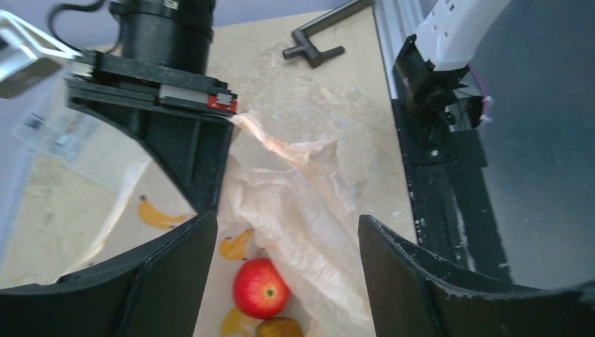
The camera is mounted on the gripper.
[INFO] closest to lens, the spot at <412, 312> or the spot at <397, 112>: spot at <412, 312>
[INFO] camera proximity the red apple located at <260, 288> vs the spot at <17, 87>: spot at <17, 87>
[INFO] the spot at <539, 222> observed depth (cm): 42.6
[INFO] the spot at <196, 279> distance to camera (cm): 11.9
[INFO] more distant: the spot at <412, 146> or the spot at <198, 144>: spot at <412, 146>
